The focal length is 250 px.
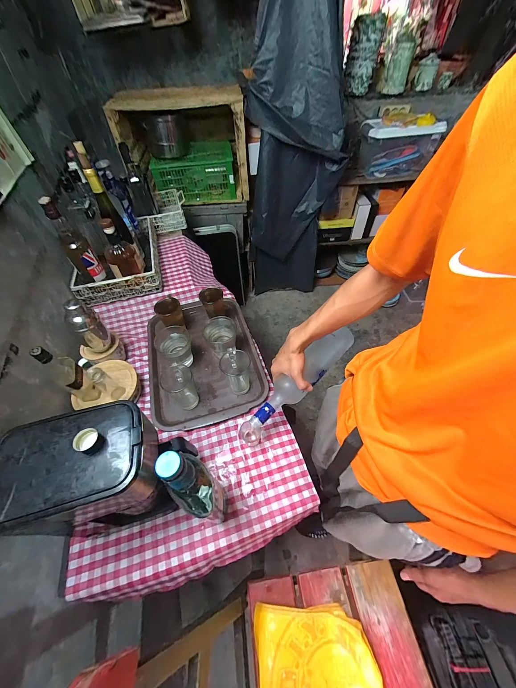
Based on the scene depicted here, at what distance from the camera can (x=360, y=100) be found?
49.60 inches

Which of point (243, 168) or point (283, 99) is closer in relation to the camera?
point (283, 99)

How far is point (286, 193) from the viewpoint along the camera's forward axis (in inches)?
51.87

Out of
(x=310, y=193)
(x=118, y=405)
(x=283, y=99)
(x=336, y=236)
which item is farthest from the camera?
(x=336, y=236)

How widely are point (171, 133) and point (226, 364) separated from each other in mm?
1189

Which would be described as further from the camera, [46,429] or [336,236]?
[336,236]

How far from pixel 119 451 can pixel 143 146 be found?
145.4 cm

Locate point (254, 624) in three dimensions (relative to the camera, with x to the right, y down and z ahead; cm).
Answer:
(-0.8, 64.2, 57.4)

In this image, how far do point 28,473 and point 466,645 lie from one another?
2.930 ft

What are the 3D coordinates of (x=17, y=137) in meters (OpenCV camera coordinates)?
(-0.678, -0.583, 0.707)

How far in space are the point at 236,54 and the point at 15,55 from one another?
81.2 cm

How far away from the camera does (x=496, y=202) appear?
0.655ft

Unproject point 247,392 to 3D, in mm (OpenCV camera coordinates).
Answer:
(-29, 128, 663)

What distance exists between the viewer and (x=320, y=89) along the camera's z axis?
0.994 m

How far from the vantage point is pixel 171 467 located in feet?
0.960

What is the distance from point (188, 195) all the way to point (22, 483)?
1.367 m

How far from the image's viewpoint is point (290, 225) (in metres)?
1.469

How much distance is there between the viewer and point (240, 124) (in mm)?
1050

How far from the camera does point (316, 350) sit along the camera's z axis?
1.932ft

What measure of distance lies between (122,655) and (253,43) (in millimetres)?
1648

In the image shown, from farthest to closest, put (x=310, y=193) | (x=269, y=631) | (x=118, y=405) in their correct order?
(x=310, y=193) → (x=269, y=631) → (x=118, y=405)

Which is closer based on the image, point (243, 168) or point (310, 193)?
point (243, 168)

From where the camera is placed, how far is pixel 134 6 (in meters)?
0.889
